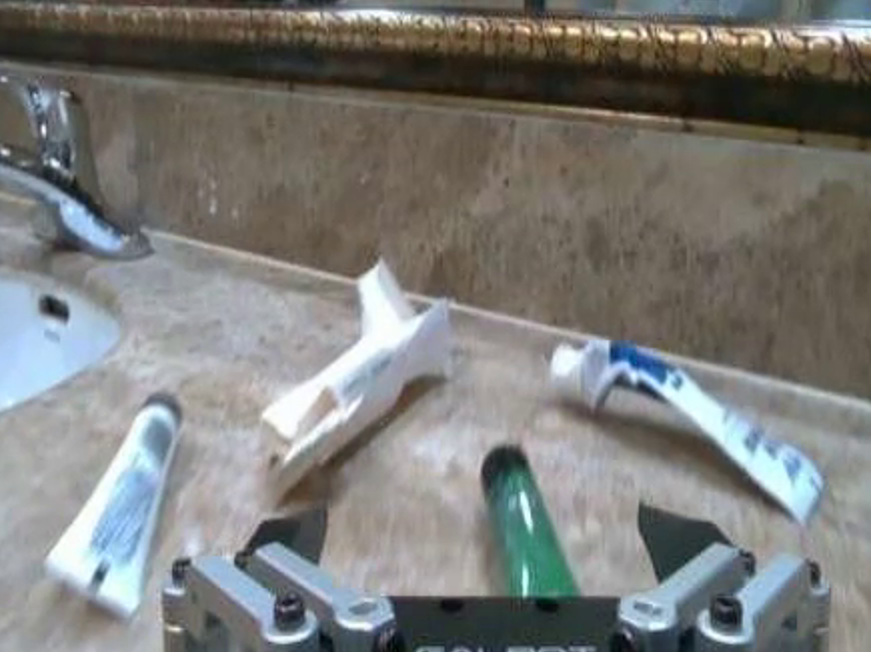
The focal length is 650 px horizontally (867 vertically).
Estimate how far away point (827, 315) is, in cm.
42.7
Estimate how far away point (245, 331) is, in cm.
48.2
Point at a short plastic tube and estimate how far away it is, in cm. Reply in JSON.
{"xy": [525, 541], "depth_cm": 25.4}
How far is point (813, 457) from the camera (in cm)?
36.7
